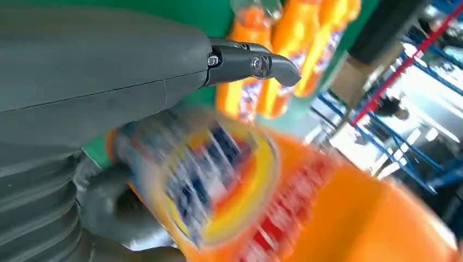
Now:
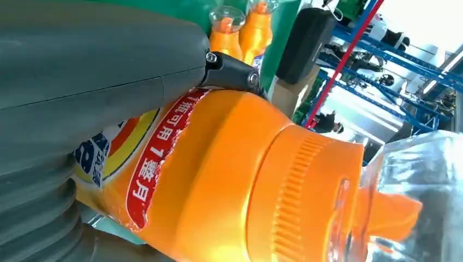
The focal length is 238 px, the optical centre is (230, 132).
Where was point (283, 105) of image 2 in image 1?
[349, 88]
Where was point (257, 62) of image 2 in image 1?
[333, 38]
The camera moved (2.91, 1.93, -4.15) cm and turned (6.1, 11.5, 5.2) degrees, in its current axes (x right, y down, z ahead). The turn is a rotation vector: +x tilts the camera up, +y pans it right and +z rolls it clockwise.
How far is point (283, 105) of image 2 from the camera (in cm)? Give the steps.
Match in image 1: (349, 88)
Lens distortion: small
Without the rotation = (349, 88) rotated by (-6.1, -11.5, -5.2) degrees = (290, 108)
Disparity in x = 290 - 283 = 7 px, too small to triangulate
Depth by eye ≈ 111.1 cm
